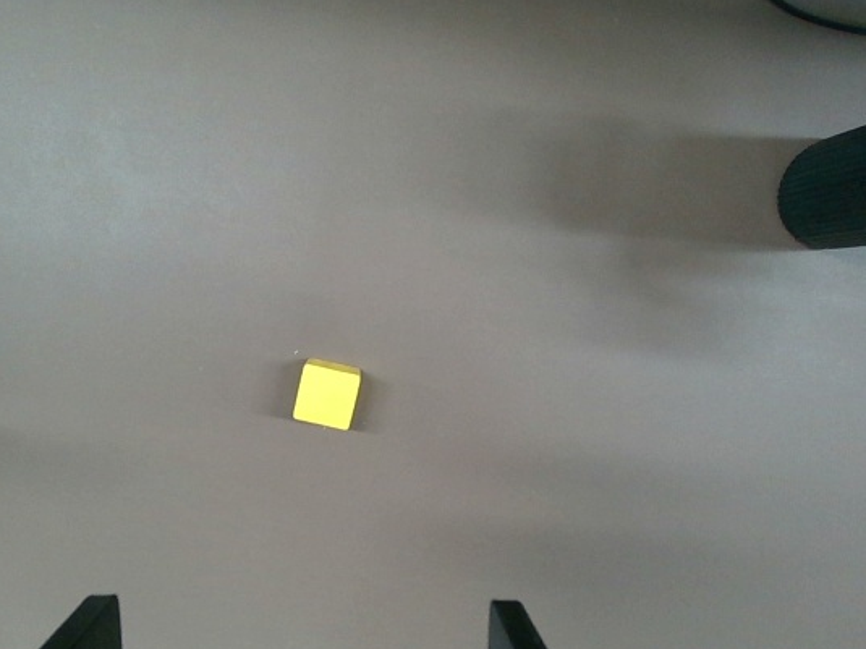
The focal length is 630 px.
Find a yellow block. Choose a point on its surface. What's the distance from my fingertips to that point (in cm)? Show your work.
Where the fingertips would meet: pixel (310, 615), depth ~ 16.4 cm
Yellow block: pixel (327, 392), depth ~ 53.6 cm
Forward = object depth - fingertip depth = 53.6 - 16.4 = 37.2 cm
Right of the fingertips ~ -1.0 cm
Down from the fingertips ~ -5.6 cm
Distance = sqrt(forward**2 + right**2 + down**2) = sqrt(37.2**2 + (-1.0)**2 + (-5.6)**2) = 37.6 cm
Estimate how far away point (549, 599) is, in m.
0.616
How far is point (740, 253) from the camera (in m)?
0.560
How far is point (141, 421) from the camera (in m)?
0.594
